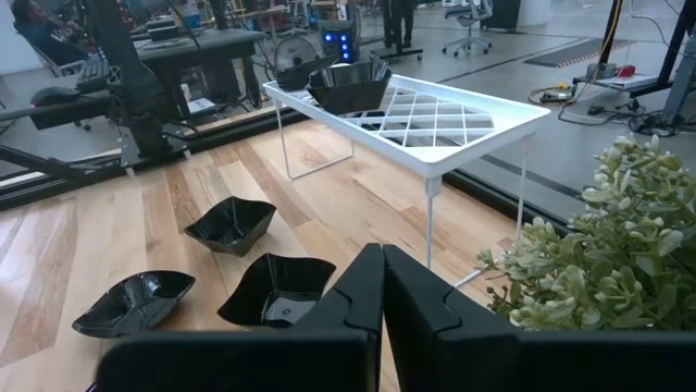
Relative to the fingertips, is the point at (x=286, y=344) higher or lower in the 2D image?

Lower

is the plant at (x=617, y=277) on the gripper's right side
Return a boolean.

True

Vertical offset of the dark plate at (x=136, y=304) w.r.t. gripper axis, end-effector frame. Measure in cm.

16.9 down

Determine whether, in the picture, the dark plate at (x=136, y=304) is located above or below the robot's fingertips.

Below

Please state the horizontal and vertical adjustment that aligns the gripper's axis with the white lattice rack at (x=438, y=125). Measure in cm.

7.0 to the right, then 0.4 up

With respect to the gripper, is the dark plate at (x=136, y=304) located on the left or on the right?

left

